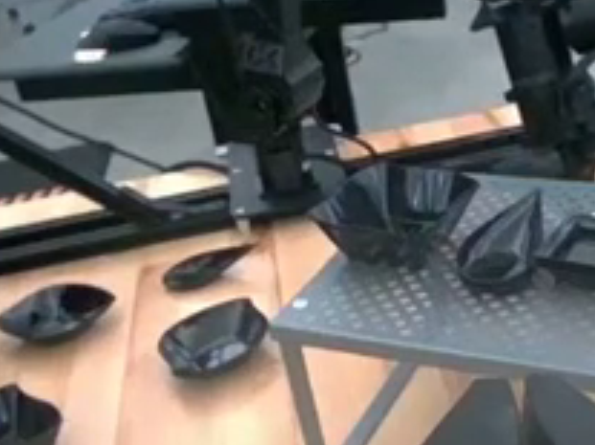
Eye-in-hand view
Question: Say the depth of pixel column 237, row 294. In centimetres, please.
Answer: 87.9 centimetres.

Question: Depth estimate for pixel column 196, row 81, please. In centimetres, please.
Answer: 139.8 centimetres.

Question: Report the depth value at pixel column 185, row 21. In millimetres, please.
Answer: 1407 millimetres.

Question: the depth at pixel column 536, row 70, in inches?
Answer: 30.3 inches.

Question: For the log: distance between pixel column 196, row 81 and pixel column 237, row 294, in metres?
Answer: 0.591 metres.

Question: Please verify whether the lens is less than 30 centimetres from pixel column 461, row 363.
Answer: No.

